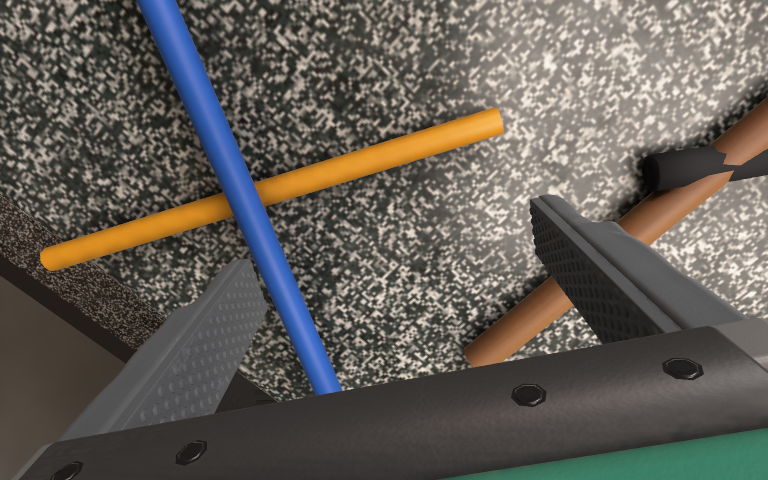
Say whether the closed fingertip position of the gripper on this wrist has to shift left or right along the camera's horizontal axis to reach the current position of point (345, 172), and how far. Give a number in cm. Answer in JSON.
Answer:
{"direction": "left", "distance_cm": 2.3}

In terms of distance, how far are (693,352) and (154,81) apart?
0.255 metres

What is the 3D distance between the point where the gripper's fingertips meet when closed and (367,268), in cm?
8.8

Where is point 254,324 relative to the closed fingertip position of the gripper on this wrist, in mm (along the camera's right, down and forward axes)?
(-52, 25, -9)

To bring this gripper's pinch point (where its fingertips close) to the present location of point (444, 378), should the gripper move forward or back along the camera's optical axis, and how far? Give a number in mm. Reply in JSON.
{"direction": "back", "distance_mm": 113}

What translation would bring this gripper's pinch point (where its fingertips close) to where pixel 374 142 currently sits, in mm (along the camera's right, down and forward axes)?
(-8, -58, 61)

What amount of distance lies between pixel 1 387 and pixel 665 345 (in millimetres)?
1193

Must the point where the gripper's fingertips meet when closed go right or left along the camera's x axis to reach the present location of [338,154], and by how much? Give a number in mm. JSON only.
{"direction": "left", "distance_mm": 27}

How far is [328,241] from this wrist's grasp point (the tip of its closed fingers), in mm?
89

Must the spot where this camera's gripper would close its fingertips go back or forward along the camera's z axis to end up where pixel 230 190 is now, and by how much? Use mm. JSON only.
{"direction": "forward", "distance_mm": 42}

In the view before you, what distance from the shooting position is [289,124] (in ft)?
0.802

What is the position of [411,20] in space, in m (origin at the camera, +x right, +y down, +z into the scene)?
(0.013, -0.106, 0.226)

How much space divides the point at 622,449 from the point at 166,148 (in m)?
0.254

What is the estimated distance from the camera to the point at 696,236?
10.29 inches

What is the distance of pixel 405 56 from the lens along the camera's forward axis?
0.232 metres

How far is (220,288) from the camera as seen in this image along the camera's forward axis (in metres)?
0.162

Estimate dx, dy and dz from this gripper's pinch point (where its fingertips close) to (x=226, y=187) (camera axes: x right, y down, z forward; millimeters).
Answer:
(-80, -32, 42)

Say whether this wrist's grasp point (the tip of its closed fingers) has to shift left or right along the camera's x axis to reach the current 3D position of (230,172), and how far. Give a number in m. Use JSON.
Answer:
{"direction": "left", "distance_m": 0.077}

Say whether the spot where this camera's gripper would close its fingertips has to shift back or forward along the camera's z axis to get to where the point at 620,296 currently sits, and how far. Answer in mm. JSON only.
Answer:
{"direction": "back", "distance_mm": 80}

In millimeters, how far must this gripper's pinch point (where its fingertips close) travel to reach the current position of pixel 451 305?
106
